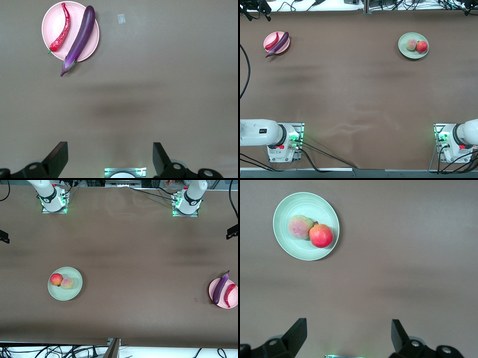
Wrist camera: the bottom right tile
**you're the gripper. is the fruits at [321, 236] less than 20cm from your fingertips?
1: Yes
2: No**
2

